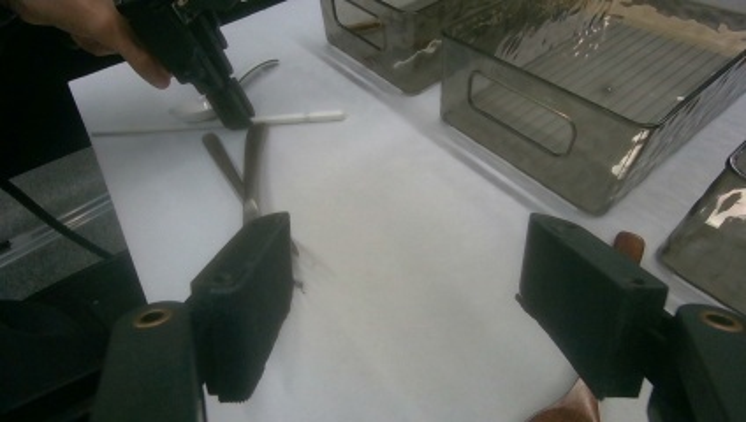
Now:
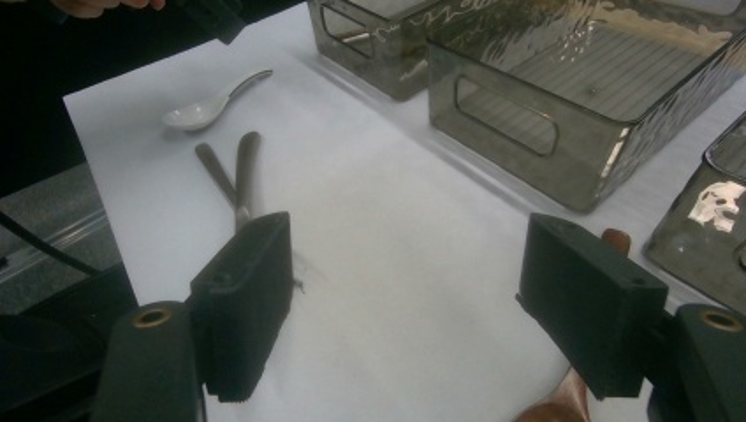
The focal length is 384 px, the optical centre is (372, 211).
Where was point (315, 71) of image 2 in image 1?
[324, 61]
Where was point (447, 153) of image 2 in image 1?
[458, 150]
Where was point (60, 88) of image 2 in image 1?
[64, 72]
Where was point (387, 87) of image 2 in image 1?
[398, 79]
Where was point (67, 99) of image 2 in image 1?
[72, 84]
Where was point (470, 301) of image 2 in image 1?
[480, 301]
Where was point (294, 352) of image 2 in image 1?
[302, 348]
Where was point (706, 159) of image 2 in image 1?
[730, 165]
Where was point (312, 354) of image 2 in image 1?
[320, 351]
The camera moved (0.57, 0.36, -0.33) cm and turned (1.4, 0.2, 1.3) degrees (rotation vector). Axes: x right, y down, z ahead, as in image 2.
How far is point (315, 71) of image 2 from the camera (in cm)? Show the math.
In image 1: (324, 61)
Lens distortion: small
Corrected for the turn = (324, 61) rotated by (-1.4, -0.2, -1.3) degrees = (320, 73)
Shift in x = 320 − 315 = 5 px, too small to triangulate
Estimated depth ≈ 41.4 cm
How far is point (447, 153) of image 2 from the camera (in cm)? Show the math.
In image 1: (458, 150)
Lens distortion: small
Corrected for the turn = (458, 150) rotated by (-1.4, -0.2, -1.3) degrees = (455, 158)
Shift in x = 455 − 447 = 8 px, too small to triangulate
Estimated depth ≈ 30.8 cm
